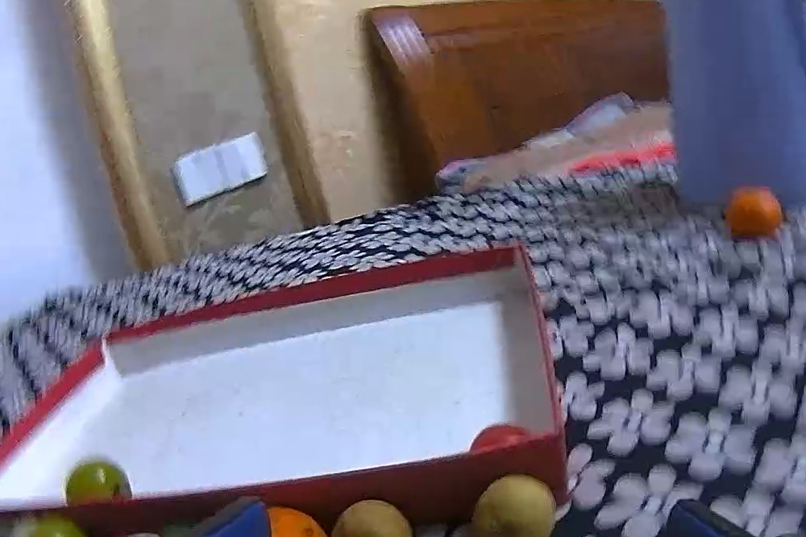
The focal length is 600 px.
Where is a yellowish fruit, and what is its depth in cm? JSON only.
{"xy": [515, 514], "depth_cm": 18.9}
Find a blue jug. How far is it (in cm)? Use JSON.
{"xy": [757, 120], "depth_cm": 43.0}
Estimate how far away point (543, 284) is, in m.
0.405
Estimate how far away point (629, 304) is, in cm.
33.7
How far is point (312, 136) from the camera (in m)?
1.216
